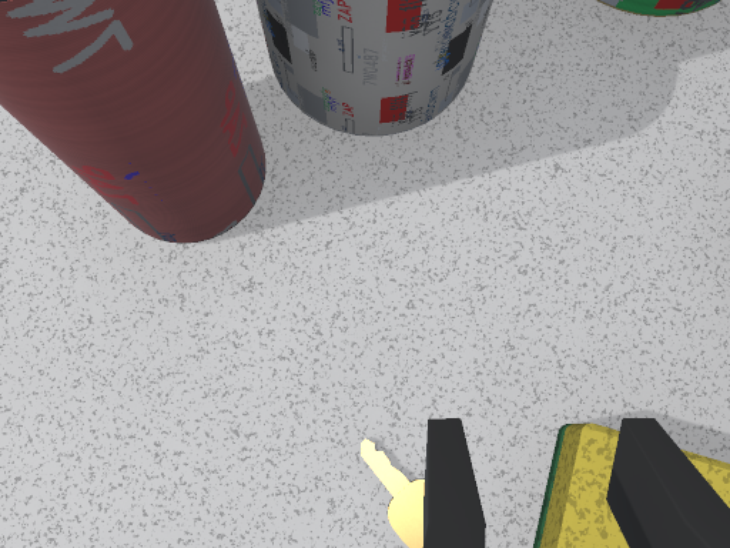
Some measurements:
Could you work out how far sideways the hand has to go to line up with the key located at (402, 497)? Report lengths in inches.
It's 0.5 in to the left.
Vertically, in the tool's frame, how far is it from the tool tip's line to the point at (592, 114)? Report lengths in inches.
The point at (592, 114) is 0.9 in up.
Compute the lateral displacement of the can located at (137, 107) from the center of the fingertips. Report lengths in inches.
About 2.8 in to the left.
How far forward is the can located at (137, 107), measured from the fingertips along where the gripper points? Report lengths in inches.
About 2.2 in, forward only.
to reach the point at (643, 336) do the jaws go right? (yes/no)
Yes.
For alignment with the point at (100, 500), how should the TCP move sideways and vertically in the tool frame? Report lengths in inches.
It needs 4.2 in to the left and 3.1 in down.
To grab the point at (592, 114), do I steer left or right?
Right, as far as I can tell.
